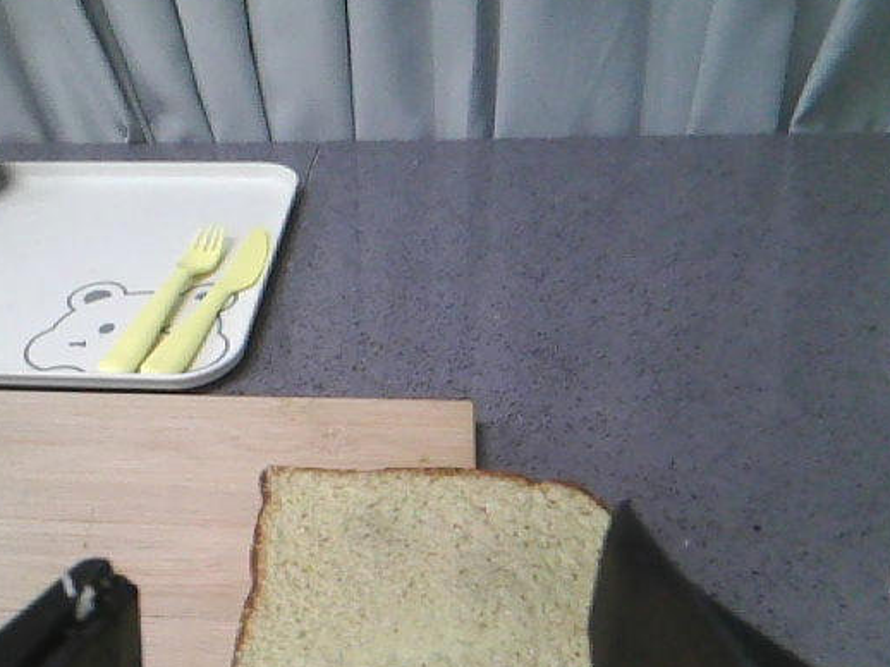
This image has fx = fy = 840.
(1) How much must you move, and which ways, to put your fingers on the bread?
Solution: Right: 2.0cm / down: 10.8cm / forward: 14.3cm.
